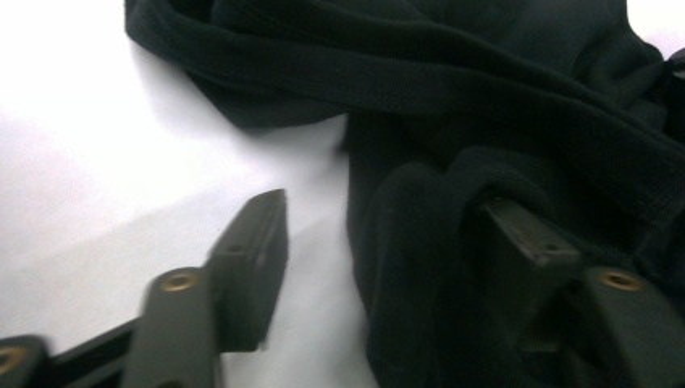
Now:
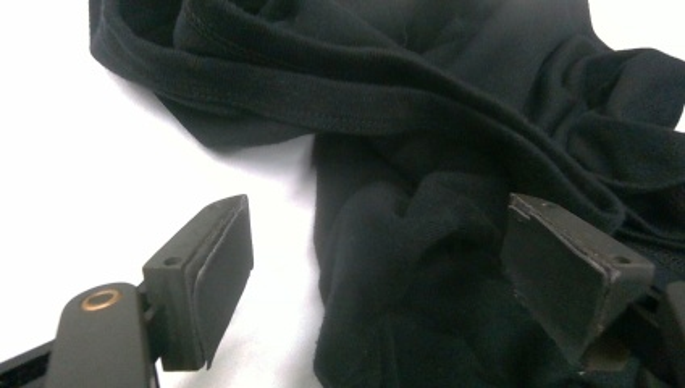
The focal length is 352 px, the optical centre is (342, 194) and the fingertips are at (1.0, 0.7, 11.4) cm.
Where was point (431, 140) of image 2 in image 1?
[471, 124]
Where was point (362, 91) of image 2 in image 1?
[406, 68]
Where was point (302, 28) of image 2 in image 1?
[343, 6]
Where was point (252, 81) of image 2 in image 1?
[292, 58]
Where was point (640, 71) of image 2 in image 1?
out of view
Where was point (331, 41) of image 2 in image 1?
[376, 15]
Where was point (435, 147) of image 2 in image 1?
[475, 135]
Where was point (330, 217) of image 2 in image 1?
[363, 204]
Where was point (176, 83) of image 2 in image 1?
[213, 61]
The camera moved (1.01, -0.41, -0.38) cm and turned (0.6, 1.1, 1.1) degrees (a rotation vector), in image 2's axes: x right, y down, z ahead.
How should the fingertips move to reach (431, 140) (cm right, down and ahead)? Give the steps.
Same point in image 1: (471, 124)
Lens distortion: small
Corrected for the turn = (471, 124) rotated by (-0.6, -1.1, -1.1) degrees = (462, 126)
Shift in x = 462 - 431 = 31 px
Pixels from centre = 462 - 342 = 120 px
Depth = (focal length * move right - pixels from centre * move ahead) / shift = (352 * 1.01 - 120 * (-0.38)) / 31 = (355.52 - (-45.6)) / 31 = 401.12 / 31 = 12.9 cm
Right of the camera = (x - centre x) * depth / focal length = (431 - 342) * 12.9 / 352 = 3.3 cm
Down from the camera = (y - centre y) * depth / focal length = (140 - 194) * 12.9 / 352 = -2.0 cm
Offset = (right, down, depth) - fingertips = (3.3, -2.0, 12.9) - (1.0, 0.7, 11.4) = (2.3, -2.7, 1.5) cm
Is that point where the fingertips would close? no
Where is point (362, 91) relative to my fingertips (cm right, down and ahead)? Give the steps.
Same point in image 1: (406, 68)
Lens distortion: small
Corrected for the turn = (406, 68) rotated by (-0.6, -1.1, -1.1) degrees = (396, 71)
Shift in x = 396 - 362 = 34 px
Pixels from centre = 396 - 342 = 54 px
Depth = (focal length * move right - pixels from centre * move ahead) / shift = (352 * 1.01 - 54 * (-0.38)) / 34 = (355.52 - (-20.52)) / 34 = 376.04 / 34 = 11.1 cm
Right of the camera = (x - centre x) * depth / focal length = (362 - 342) * 11.1 / 352 = 0.6 cm
Down from the camera = (y - centre y) * depth / focal length = (91 - 194) * 11.1 / 352 = -3.2 cm
Offset = (right, down, depth) - fingertips = (0.6, -3.2, 11.1) - (1.0, 0.7, 11.4) = (-0.4, -3.9, -0.3) cm
Is that point where the fingertips would close? no
